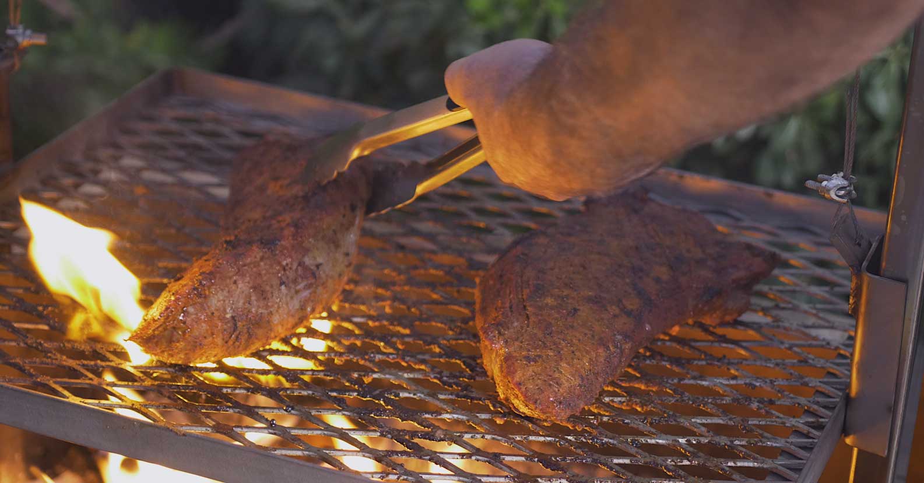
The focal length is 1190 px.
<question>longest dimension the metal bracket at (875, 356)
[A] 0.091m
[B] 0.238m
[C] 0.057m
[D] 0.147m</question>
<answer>[D]</answer>
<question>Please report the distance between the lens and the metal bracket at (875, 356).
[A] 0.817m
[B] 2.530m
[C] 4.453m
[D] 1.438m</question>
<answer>[A]</answer>
